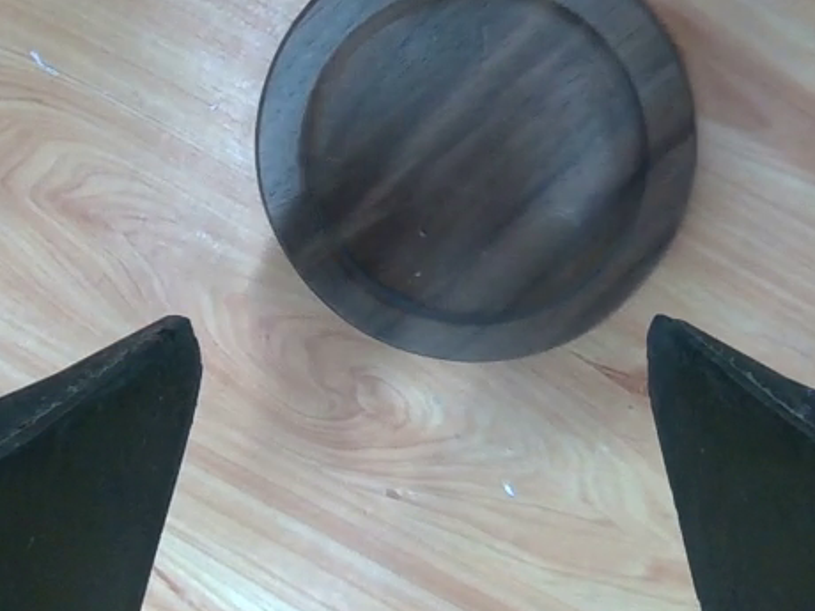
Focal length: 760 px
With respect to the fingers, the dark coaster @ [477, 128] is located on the right.
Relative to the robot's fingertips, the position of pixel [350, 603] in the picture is lower.
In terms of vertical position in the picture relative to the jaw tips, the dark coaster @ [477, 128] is further up.
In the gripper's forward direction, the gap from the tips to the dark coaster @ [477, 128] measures 3 cm.
